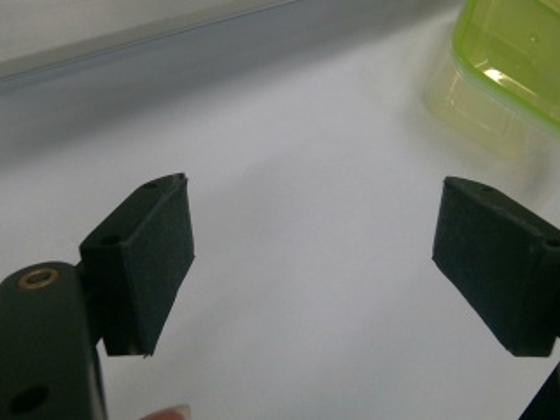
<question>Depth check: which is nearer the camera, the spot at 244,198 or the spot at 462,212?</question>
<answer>The spot at 462,212</answer>
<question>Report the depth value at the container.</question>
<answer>235 mm</answer>
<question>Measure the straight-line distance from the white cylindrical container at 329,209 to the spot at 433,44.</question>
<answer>No white cylindrical container in this image</answer>
